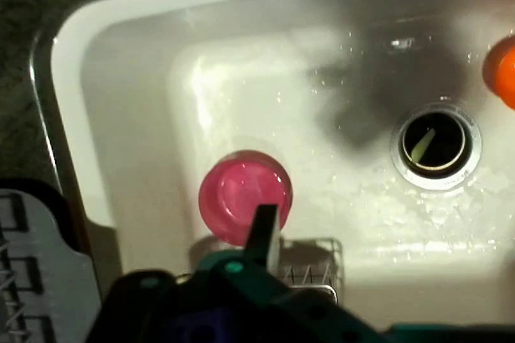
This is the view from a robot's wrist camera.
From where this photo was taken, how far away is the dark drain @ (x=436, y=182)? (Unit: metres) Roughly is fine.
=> 0.61 m
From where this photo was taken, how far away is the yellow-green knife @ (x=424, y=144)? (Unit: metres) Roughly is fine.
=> 0.61 m
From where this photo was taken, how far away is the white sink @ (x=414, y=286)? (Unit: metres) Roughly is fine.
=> 0.63 m
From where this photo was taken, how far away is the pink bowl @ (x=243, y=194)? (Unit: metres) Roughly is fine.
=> 0.65 m
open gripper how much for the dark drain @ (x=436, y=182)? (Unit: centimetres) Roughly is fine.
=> 11 cm
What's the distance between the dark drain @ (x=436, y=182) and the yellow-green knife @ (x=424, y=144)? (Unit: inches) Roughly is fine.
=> 2 in
